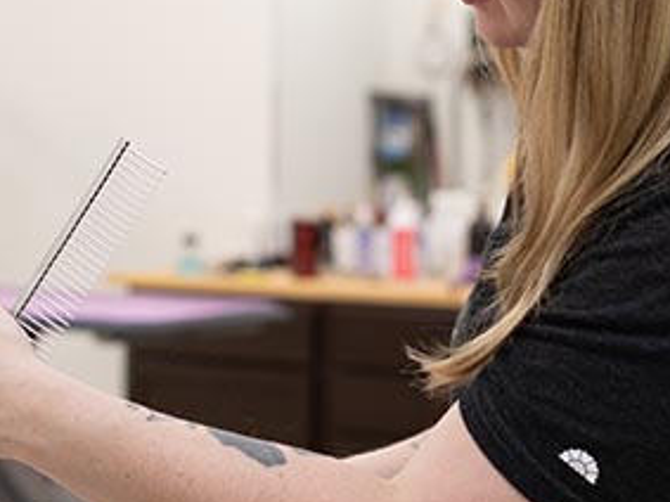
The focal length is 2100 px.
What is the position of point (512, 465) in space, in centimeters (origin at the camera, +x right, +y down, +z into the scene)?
(10, 12, 117)

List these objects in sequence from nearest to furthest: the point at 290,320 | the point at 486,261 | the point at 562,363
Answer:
1. the point at 562,363
2. the point at 486,261
3. the point at 290,320

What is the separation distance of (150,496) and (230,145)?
489 centimetres

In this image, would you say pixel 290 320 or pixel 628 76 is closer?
pixel 628 76

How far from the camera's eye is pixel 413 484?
120cm

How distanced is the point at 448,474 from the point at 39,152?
17.3 ft

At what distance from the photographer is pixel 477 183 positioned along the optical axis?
18.7 feet

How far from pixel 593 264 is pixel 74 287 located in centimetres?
43

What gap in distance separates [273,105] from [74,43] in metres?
0.72

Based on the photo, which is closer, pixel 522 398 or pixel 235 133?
pixel 522 398

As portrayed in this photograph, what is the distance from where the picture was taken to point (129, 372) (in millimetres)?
5609

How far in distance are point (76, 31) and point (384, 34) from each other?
1031 millimetres

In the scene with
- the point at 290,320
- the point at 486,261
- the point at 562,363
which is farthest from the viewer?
the point at 290,320

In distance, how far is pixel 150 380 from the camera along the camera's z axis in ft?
18.3

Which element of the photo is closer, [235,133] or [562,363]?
[562,363]

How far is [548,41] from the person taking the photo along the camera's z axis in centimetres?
126

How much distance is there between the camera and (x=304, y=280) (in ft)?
18.2

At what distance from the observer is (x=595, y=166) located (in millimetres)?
1242

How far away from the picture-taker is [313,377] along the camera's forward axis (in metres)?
5.36

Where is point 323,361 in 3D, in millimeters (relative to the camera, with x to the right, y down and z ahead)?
(-31, 279, 5366)

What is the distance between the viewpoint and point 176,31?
6.17 m

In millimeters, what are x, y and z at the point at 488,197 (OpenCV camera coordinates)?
(406, -142, 5665)

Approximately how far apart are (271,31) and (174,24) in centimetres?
33
